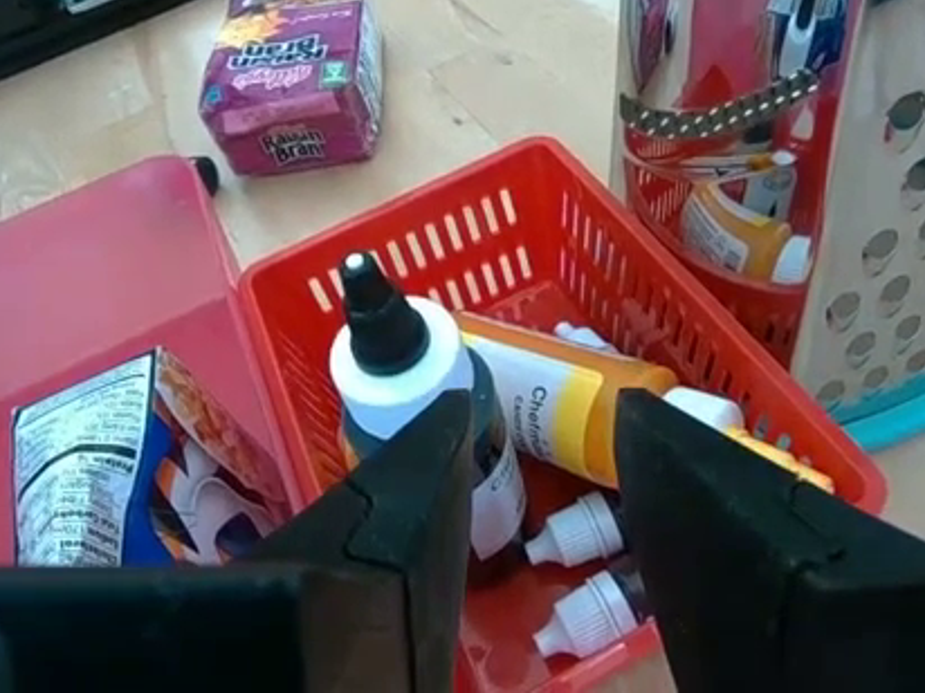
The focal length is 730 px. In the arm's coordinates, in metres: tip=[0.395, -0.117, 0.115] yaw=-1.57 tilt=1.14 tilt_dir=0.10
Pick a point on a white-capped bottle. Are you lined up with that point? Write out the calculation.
White-capped bottle: pixel (400, 380)
Where the gripper would land, going straight down: (590, 630)
Gap right in the picture ≈ -0.026 m
Gap up in the picture ≈ 0.019 m
Picture right, in the arm's axes = (cos(yaw), sin(yaw)) = (cos(-1.57), sin(-1.57)) = (0.001, -1.000)
Picture up, in the arm's axes = (-sin(yaw), cos(yaw)) = (1.000, 0.001)
Move = gap right × picture right + gap up × picture up = -0.026 × (0.001, -1.000) + 0.019 × (1.000, 0.001) = (0.019, 0.026) m
Target = tip + move = (0.395, -0.117) + (0.019, 0.026) = (0.414, -0.091) m
Distance to move = √(0.019² + 0.026²) = 0.032 m
Lined up (within 0.02 m)? 0.032 ≥ 0.02, so no
